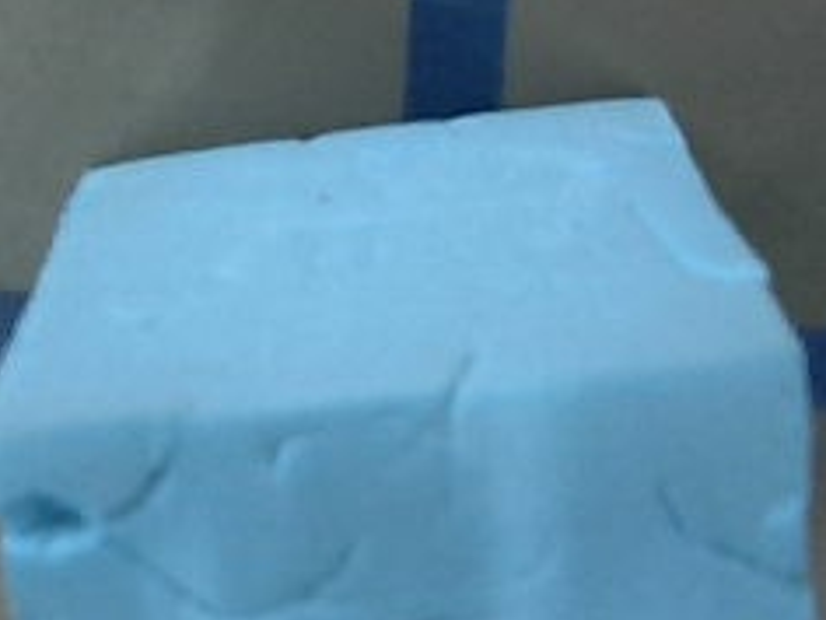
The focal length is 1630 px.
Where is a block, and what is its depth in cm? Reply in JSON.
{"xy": [390, 439], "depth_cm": 11.6}
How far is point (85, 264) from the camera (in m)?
0.144
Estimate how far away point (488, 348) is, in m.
0.120
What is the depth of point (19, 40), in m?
0.169
